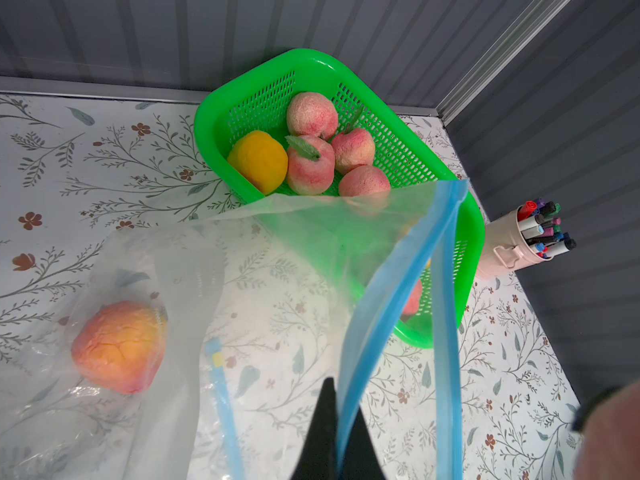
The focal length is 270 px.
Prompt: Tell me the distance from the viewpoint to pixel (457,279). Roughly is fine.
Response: Roughly 35 cm.

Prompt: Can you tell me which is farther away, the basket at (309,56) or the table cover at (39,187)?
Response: The basket.

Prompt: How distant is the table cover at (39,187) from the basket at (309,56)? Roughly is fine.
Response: Roughly 34 cm.

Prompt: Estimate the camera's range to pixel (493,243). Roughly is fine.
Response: Roughly 44 cm.

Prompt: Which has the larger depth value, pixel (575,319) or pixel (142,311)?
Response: Pixel (575,319).

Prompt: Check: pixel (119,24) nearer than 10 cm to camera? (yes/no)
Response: No.

